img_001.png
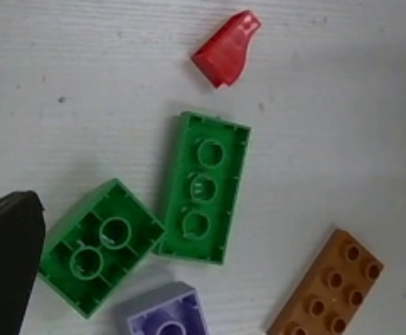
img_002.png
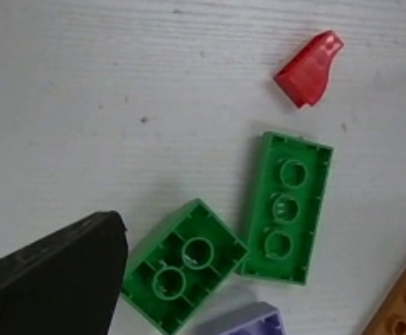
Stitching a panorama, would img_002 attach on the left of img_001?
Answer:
yes
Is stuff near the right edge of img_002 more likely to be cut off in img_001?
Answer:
no
